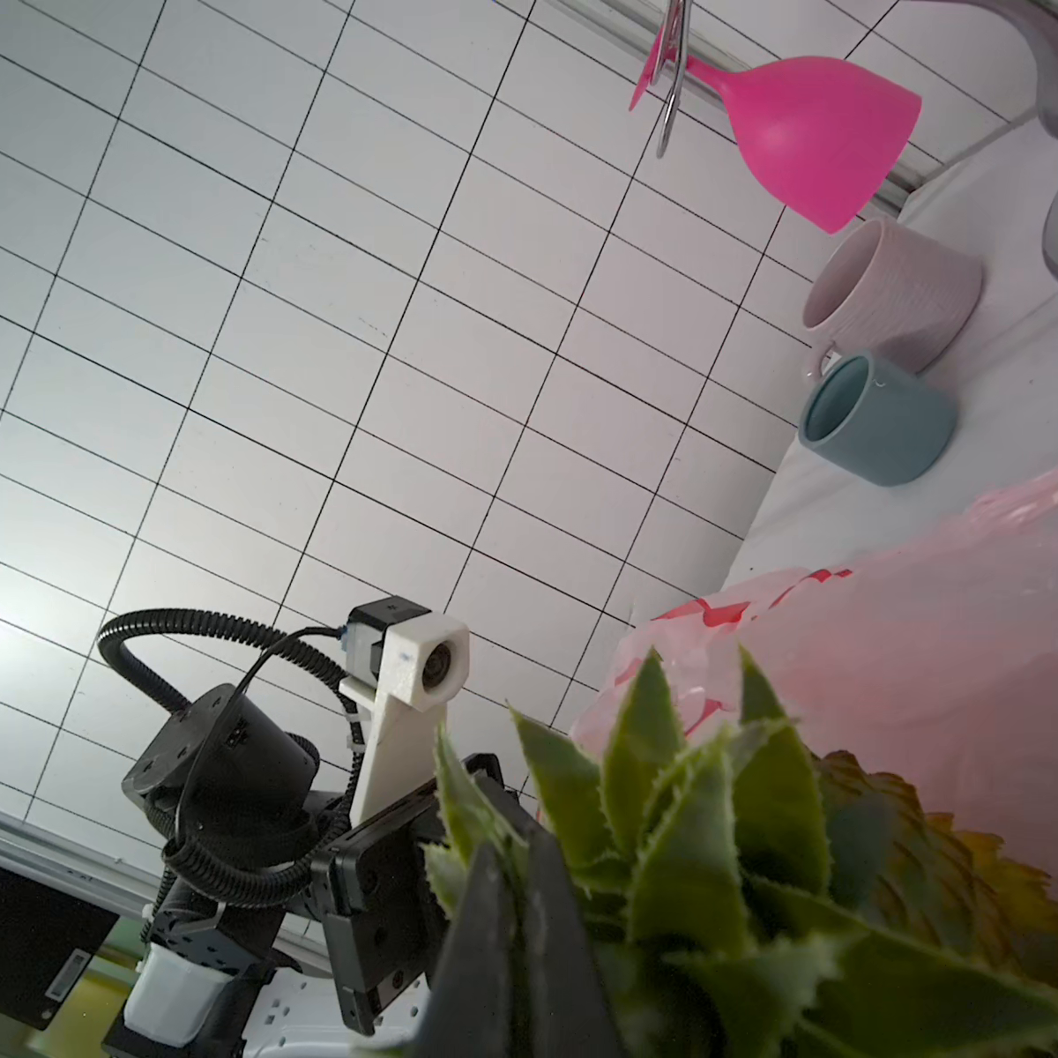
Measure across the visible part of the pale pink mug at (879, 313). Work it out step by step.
Real span ≈ 11.5 cm
Opposite edges: (814, 284), (947, 344)
Apparent span = sqrt((947 - 814)^2 + (344 - 284)^2) = 146 px
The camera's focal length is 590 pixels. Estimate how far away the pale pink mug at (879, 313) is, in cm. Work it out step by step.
Depth = focal length * real span / apparent span = 590 * 11.5 / 146 = 46.5 cm
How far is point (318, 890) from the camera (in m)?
0.227
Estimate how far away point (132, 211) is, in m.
0.601
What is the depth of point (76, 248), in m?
0.598
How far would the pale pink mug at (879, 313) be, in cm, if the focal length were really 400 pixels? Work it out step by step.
Depth = focal length * real span / apparent span = 400 * 11.5 / 146 = 31.5 cm
